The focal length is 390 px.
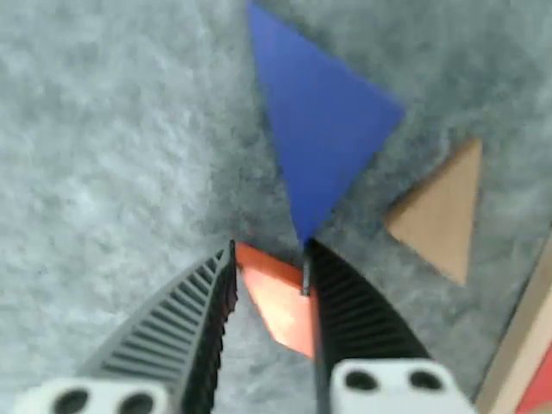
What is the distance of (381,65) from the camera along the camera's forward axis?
99mm

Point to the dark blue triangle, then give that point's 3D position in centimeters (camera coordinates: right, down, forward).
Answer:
(324,147), at (1.3, -1.6, 10.1)

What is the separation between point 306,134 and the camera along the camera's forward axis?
0.100 metres

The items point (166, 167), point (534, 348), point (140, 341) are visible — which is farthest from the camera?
point (534, 348)

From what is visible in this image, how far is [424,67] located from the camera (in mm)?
100

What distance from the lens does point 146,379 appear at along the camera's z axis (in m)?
0.076

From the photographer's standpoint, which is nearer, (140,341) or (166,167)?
(140,341)

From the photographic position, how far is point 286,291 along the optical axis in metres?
0.114

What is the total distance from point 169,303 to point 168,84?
0.180 feet

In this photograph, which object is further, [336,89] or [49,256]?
[49,256]

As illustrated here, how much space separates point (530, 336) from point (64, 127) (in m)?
0.153

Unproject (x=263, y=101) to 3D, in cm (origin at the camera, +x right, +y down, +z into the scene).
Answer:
(-0.3, -2.8, 10.1)

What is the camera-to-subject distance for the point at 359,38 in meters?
0.097

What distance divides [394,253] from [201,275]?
0.059 m

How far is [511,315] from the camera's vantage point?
132 millimetres

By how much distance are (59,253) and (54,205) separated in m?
0.016

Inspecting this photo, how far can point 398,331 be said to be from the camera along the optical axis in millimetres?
89

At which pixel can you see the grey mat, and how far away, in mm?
[103, 130], 103 mm

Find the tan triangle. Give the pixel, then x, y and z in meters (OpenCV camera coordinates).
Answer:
[439,216], at (0.046, 0.002, 0.109)

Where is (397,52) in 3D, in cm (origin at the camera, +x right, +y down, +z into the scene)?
(3.1, -4.0, 9.8)
